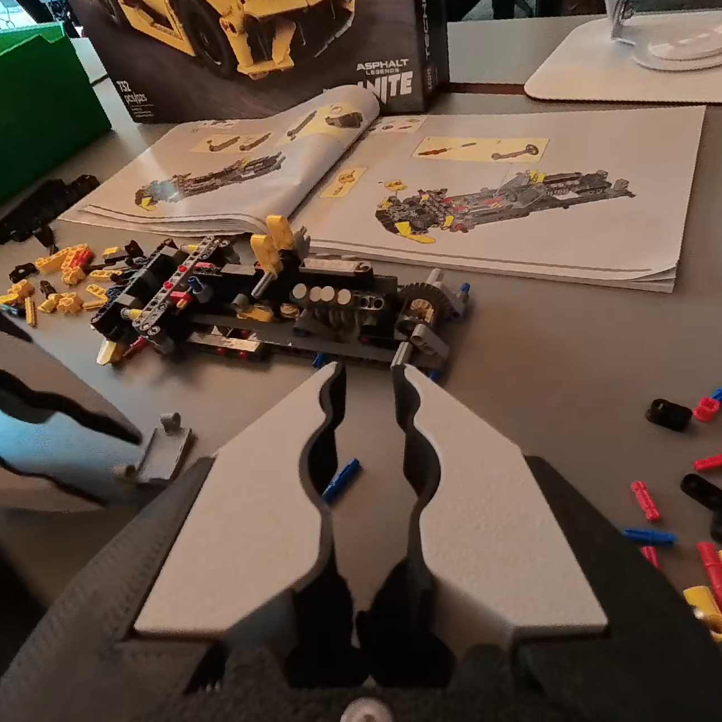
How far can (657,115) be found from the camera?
1.125 feet

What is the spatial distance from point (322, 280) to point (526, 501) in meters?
0.18

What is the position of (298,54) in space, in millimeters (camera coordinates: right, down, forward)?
(-56, -274, 458)

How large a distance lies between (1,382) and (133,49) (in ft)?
1.54

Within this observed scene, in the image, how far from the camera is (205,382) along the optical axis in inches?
10.58

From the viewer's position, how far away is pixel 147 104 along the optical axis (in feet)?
1.90

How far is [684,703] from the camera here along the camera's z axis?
0.05 meters

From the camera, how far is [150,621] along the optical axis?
0.200 feet

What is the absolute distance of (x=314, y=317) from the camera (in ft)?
0.86

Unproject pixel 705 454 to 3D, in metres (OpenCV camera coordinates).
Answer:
(0.137, 0.038, 0.172)

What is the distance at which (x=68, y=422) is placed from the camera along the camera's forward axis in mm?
273

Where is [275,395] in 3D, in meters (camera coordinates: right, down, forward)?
(-0.046, 0.022, 0.249)

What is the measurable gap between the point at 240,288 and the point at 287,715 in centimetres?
26.0

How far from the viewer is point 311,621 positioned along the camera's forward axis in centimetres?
6.9

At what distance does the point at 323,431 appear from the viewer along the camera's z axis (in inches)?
3.99
